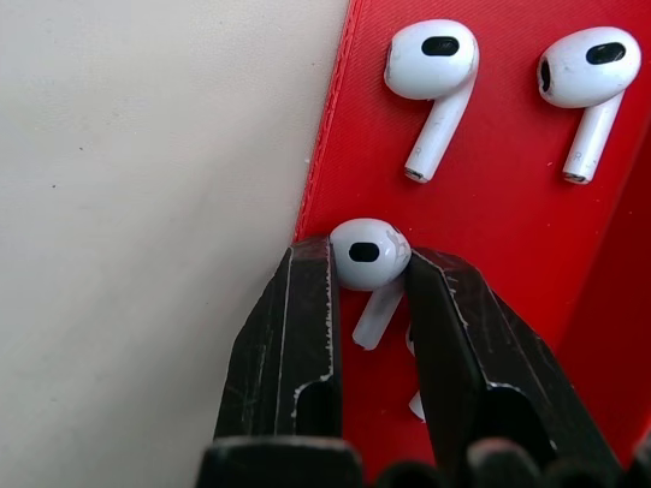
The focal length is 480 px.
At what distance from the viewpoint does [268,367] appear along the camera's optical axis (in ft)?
0.207

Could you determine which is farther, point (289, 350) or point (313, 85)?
point (313, 85)

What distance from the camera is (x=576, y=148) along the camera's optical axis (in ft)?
0.320

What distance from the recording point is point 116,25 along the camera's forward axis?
0.093 m

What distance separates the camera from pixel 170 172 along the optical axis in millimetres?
101

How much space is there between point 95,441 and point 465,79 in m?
0.117

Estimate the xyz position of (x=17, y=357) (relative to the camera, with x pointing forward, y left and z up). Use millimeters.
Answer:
(111, 71, -26)

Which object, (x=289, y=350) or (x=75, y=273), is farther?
(x=75, y=273)

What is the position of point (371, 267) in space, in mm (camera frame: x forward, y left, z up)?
(88, -8, -4)

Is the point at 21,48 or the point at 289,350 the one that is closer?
the point at 289,350

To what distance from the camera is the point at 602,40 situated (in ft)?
0.285

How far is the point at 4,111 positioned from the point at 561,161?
0.384 ft

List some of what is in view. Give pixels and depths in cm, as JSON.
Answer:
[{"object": "earbud", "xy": [368, 255], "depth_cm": 8.8}, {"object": "red tray", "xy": [498, 144], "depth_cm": 10.1}]

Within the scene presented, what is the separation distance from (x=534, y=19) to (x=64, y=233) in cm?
10.8

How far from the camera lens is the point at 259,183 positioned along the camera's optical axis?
0.103 meters

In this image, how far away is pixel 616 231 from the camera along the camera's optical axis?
10.3cm

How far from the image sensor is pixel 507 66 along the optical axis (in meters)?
0.096

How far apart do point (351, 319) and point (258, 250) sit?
1.03 inches
